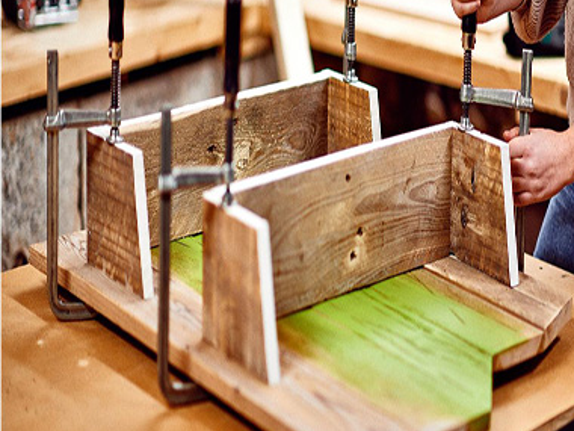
Query: would the green painted wood panel at <393, 345> be more than 30 centimetres across
Result: No
